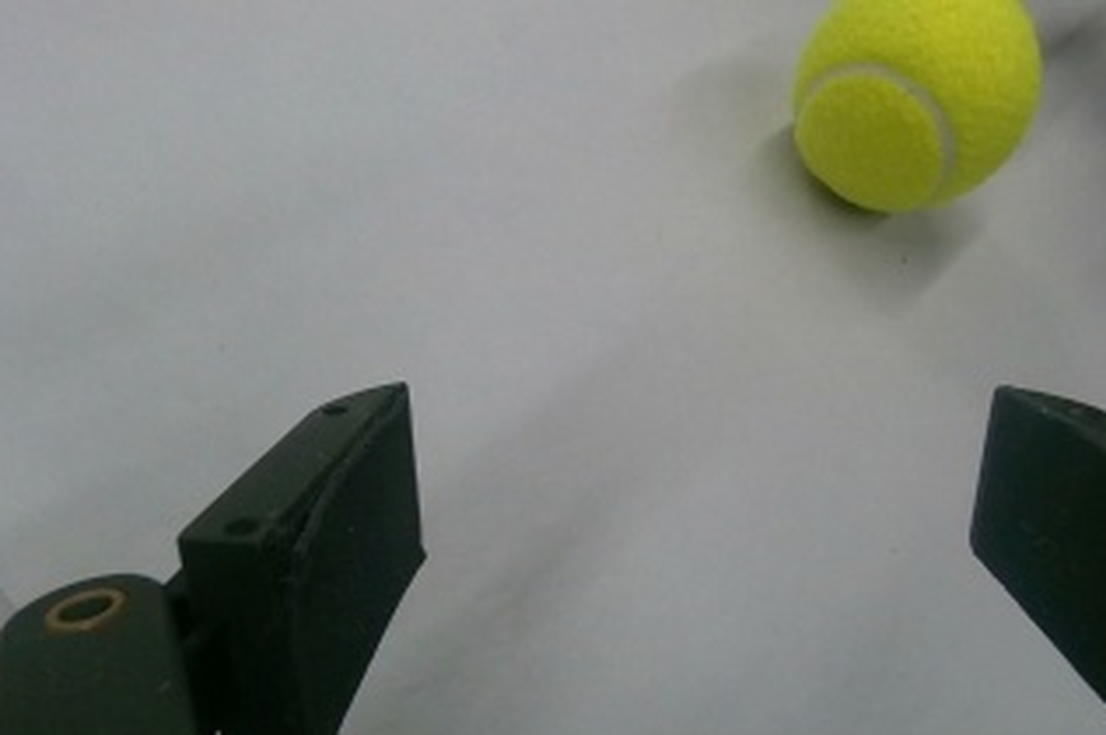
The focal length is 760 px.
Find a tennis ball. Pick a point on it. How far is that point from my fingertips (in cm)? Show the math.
Where the fingertips would meet: at (688, 463), depth ≈ 11.2 cm
Tennis ball: at (922, 68), depth ≈ 18.7 cm
Forward = object depth − fingertip depth = 18.7 − 11.2 = 7.5 cm
Right of the fingertips ≈ 6.5 cm
Down from the fingertips ≈ -9.4 cm
Total distance = √(forward² + right² + down²) = √(7.5² + 6.5² + (-9.4)²) = 13.7 cm
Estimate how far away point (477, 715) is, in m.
0.145
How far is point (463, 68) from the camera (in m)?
0.218
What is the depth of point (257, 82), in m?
0.196
